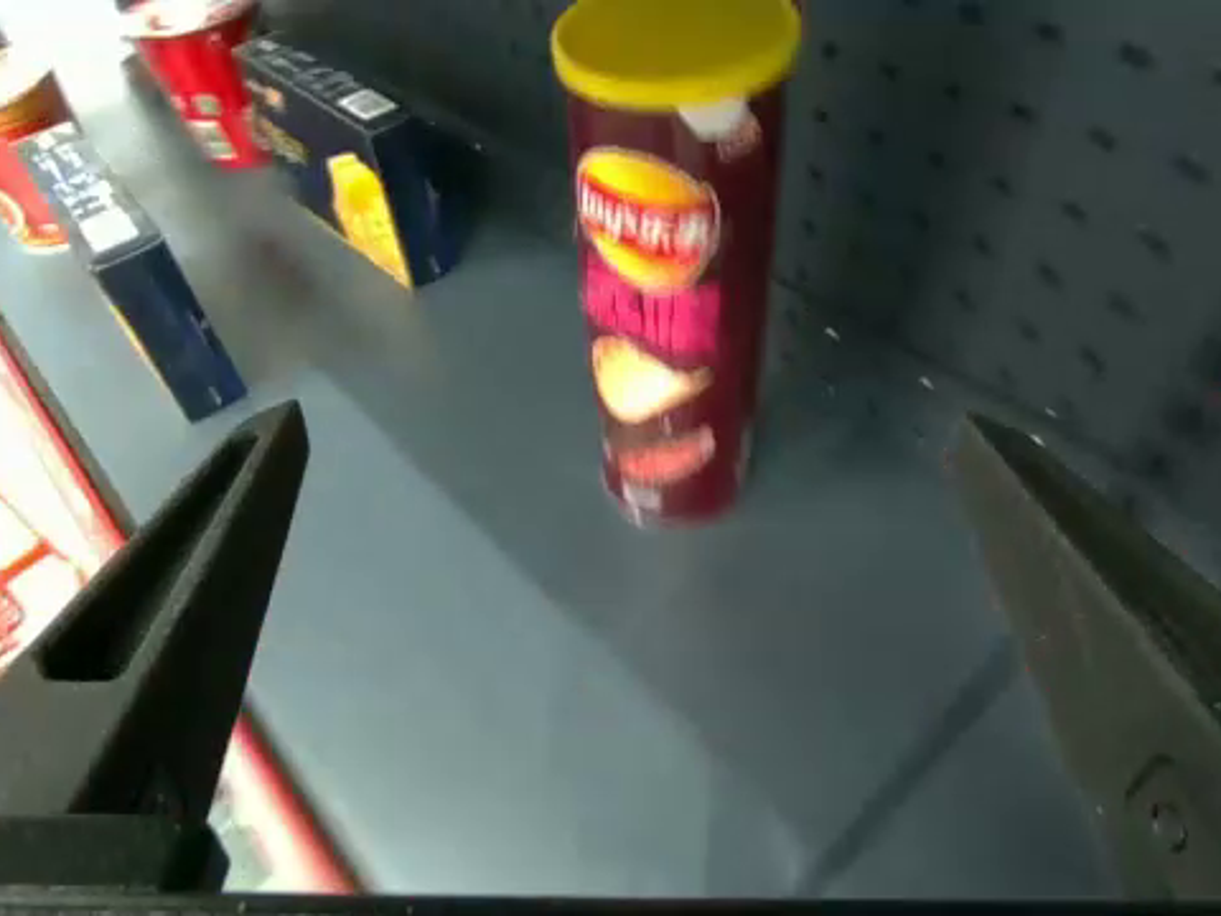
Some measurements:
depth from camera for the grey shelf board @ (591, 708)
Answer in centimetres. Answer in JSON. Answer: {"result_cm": 33.8}
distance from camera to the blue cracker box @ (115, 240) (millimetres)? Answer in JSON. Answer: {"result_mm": 392}
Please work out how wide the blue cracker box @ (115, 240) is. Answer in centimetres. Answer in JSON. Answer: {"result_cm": 3.3}
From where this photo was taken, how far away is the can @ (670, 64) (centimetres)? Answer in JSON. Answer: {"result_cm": 23.2}
